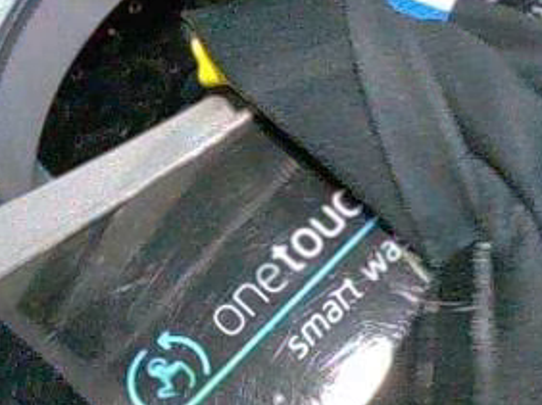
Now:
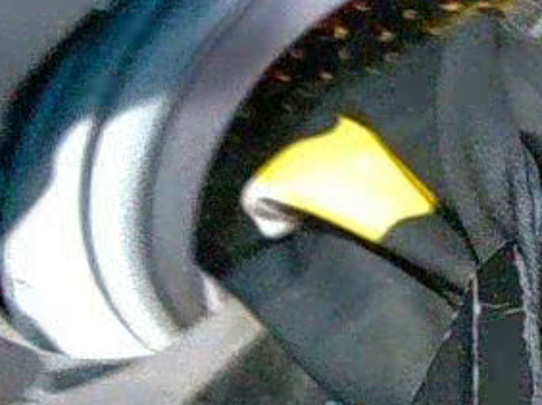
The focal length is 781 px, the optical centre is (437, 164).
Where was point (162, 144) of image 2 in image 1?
[24, 16]
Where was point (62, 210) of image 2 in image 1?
out of view
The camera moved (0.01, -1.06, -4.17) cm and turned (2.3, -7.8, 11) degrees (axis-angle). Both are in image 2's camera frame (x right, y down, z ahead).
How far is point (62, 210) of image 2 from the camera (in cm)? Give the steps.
Match in image 1: out of view, so can't triangulate
Depth ≈ 39.5 cm
